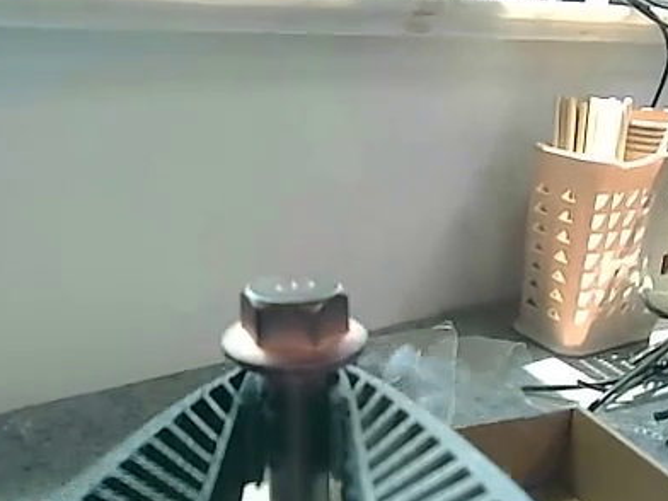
**Question:** How far off is the bolt at pixel (293, 331) from whoever took this picture?
**Answer:** Its depth is about 0.109 m.

**Question:** What's the distance from my viewpoint to the spot at pixel (581, 241)?
**Answer:** Its depth is about 0.631 m.

**Question:** The spot at pixel (276, 118) or the spot at pixel (154, 19): which one is nearer the camera?
**Answer:** The spot at pixel (154, 19), I think.

